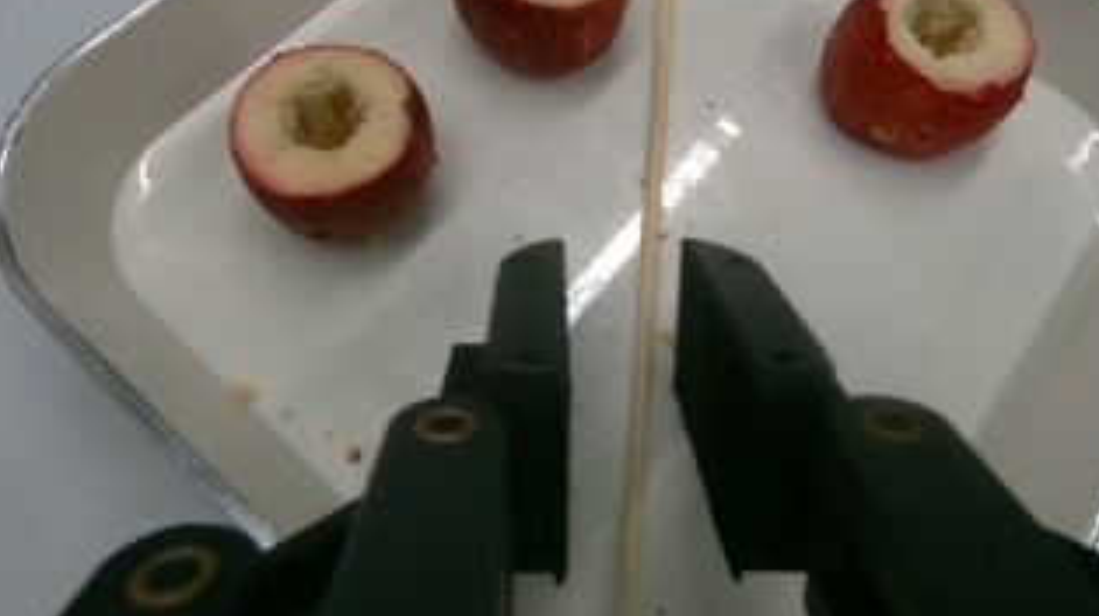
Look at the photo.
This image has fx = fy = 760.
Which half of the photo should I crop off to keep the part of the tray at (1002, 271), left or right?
left

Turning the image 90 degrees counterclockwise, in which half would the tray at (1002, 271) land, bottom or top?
top

